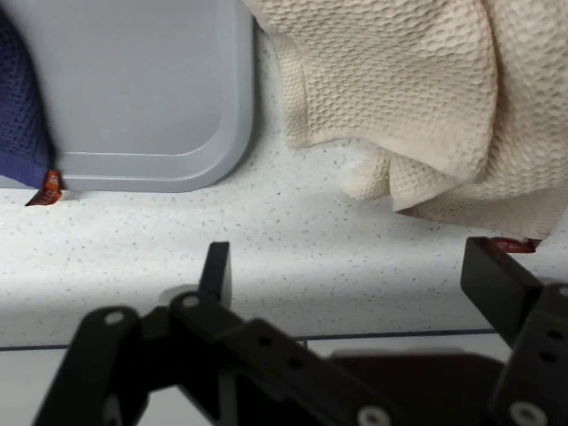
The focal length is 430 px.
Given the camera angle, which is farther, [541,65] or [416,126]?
[416,126]

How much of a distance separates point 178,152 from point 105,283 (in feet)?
0.474

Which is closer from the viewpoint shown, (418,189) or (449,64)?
(449,64)

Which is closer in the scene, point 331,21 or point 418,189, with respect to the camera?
point 331,21

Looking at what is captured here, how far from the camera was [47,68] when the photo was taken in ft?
0.824

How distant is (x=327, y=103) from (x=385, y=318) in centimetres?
20.2

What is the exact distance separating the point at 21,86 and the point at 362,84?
0.197 metres

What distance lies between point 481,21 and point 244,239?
20.7cm

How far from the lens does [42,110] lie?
26.5cm

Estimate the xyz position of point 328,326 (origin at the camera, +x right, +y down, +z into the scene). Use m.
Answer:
(0.038, 0.100, 0.383)

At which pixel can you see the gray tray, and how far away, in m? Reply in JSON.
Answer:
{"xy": [138, 77], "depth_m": 0.255}

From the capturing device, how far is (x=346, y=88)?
0.818ft

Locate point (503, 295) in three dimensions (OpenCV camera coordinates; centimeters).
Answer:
(6.6, 2.5, 13.5)

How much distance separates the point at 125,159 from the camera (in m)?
0.283

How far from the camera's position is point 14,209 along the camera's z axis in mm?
312

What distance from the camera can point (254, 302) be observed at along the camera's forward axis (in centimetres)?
36.6

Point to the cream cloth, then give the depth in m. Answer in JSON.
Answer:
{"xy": [416, 89], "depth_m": 0.226}

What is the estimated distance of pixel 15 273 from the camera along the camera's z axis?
34.7 cm

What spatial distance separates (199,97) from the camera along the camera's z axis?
10.32 inches
